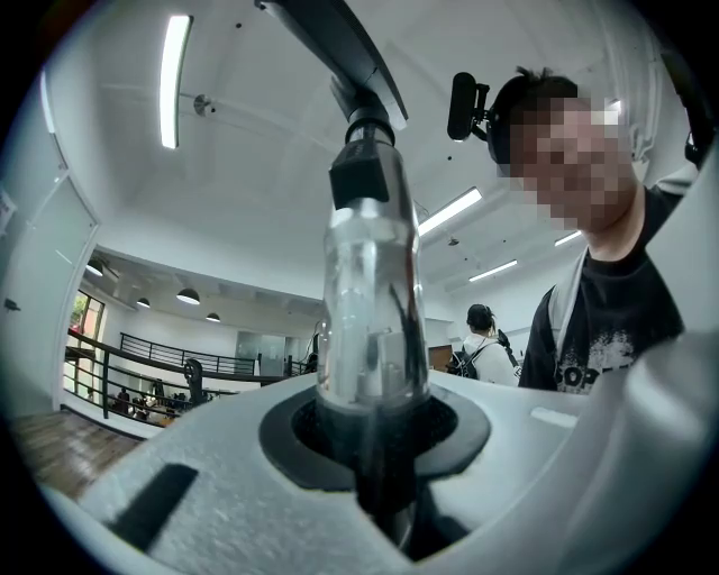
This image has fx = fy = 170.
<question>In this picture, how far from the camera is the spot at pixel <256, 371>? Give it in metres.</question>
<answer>5.49</answer>
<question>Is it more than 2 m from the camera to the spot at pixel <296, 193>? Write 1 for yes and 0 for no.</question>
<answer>1</answer>
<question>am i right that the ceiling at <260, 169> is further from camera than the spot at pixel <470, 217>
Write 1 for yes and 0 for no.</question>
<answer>0</answer>
